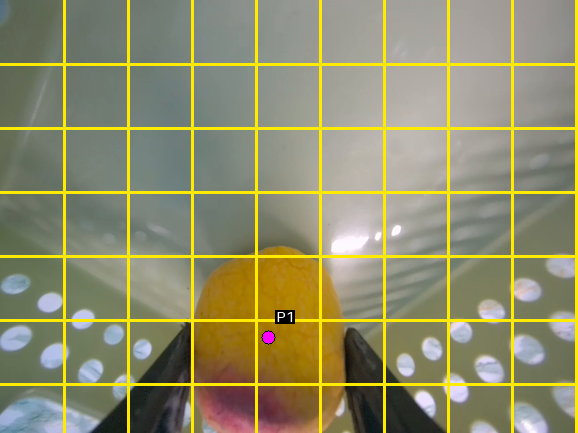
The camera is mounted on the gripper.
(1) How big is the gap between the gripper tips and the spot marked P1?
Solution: 0.8 in away.
